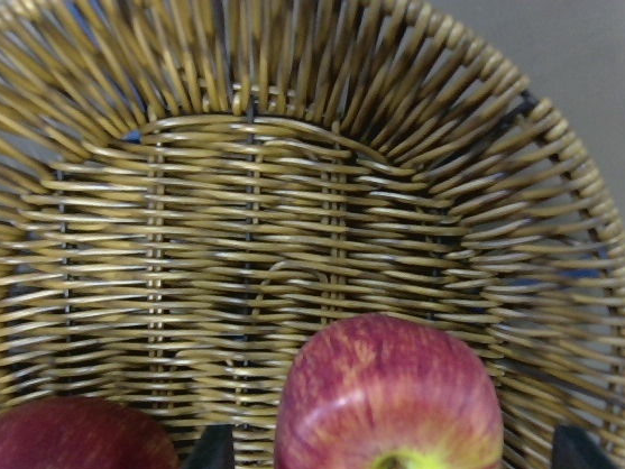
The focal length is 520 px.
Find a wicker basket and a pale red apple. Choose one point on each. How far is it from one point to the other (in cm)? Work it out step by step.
Wicker basket: pixel (314, 202), depth ≈ 17.8 cm
Pale red apple: pixel (391, 431), depth ≈ 12.7 cm
Difference across the image ≈ 6.6 cm
Depth difference = 17.8 - 12.7 = 5.1 cm
Straight-line distance = √(difference across the image² + depth difference²) = √(6.6² + 5.1²) = 8.3 cm
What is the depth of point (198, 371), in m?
0.191
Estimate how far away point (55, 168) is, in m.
0.172
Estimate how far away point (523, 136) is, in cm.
14.5
